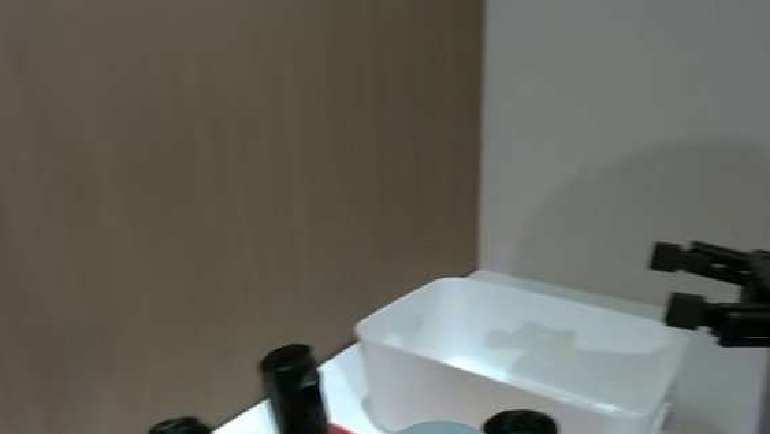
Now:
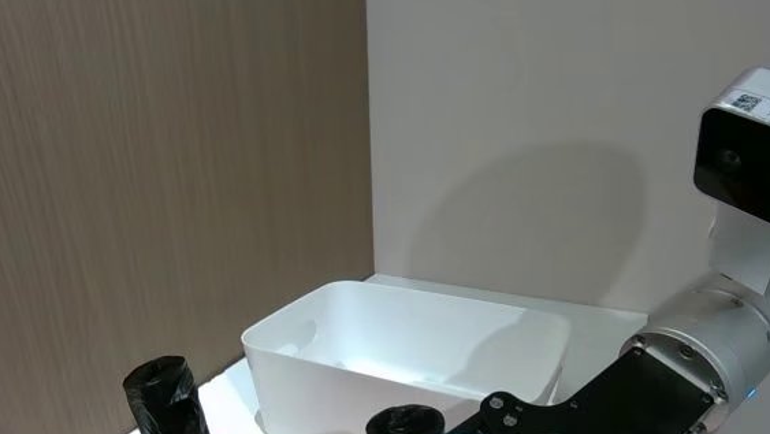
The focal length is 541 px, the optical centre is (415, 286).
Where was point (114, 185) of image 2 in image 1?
[251, 181]
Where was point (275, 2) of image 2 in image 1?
[400, 3]
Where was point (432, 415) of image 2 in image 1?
[546, 423]
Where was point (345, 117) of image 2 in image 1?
[460, 114]
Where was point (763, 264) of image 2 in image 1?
out of view
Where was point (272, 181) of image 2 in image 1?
[388, 177]
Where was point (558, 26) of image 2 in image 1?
[692, 19]
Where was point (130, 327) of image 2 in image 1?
[257, 311]
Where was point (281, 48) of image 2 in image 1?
[403, 48]
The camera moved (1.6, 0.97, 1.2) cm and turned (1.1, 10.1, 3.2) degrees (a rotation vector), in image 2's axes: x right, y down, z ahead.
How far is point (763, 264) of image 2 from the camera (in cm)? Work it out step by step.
Match in image 1: out of view, so can't triangulate
Depth ≈ 21.9 cm
